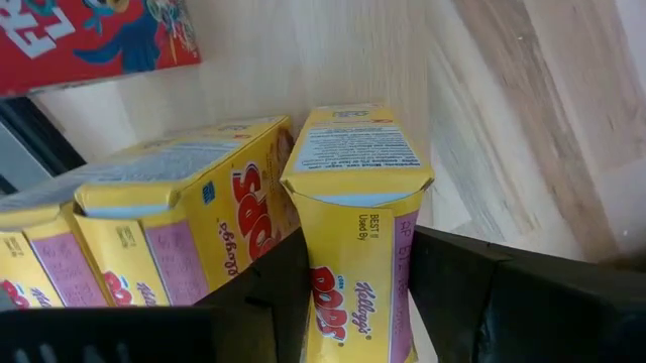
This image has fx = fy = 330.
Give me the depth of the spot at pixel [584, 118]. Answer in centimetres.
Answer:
about 22.3 centimetres
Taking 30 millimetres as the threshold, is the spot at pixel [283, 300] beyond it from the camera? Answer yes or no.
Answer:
yes
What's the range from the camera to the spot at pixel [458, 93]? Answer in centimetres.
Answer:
about 23.0 centimetres
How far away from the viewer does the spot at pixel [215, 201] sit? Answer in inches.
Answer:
about 4.3 inches
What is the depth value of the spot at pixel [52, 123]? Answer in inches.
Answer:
about 11.3 inches
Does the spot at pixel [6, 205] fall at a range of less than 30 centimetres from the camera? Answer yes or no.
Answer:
yes
